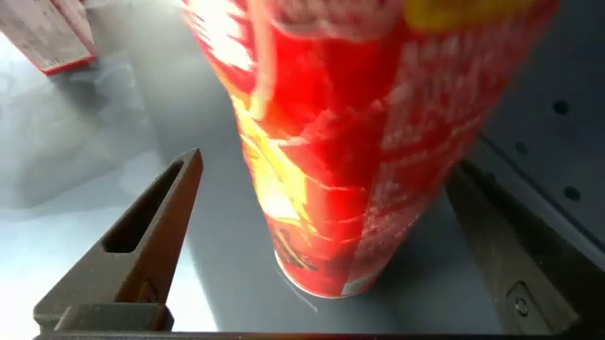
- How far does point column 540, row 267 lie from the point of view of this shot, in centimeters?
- Roughly 7.0 cm.
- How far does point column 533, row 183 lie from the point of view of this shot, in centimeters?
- Roughly 12.9 cm.
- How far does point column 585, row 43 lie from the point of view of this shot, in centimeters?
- Roughly 9.1 cm.
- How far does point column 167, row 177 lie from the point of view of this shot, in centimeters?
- Roughly 10.0 cm.
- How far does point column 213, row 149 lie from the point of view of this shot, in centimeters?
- Roughly 23.8 cm.
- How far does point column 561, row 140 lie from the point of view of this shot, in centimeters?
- Roughly 11.1 cm.
